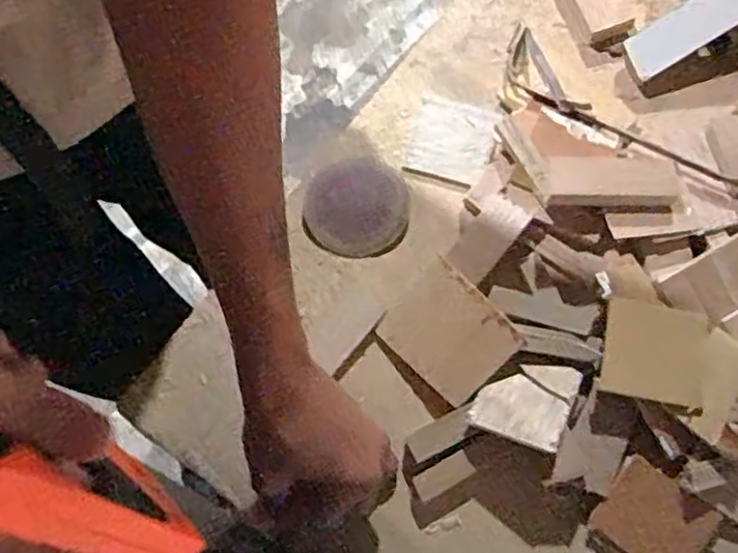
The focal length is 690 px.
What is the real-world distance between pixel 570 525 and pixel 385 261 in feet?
0.79

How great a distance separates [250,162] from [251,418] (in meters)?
0.16

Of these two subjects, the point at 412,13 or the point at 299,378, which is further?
the point at 412,13

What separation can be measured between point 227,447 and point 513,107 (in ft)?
1.16

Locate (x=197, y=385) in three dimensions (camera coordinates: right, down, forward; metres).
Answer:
(-0.130, 0.083, 0.532)

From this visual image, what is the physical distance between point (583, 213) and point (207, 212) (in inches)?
11.43

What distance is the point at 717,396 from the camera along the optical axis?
18.52 inches

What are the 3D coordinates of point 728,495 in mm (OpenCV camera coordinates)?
(247, 151, 463)

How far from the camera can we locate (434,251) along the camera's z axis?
550 mm

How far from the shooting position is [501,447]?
492 mm

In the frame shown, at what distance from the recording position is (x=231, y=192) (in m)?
0.37

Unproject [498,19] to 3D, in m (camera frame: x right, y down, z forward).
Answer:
(0.113, -0.225, 0.600)

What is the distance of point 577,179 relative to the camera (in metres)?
0.51

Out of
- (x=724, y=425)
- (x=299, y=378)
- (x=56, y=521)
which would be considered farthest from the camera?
(x=724, y=425)

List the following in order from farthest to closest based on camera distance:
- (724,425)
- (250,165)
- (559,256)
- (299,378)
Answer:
(559,256), (724,425), (299,378), (250,165)

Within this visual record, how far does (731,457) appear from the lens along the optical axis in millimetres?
464

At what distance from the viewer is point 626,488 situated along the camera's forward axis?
1.562ft

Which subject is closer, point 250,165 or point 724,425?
point 250,165

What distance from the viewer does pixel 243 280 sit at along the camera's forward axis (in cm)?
39.5

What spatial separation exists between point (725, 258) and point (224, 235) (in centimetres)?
36.9

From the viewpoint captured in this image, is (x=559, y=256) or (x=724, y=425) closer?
(x=724, y=425)

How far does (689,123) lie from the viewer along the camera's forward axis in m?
0.56

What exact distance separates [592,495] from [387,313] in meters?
0.20
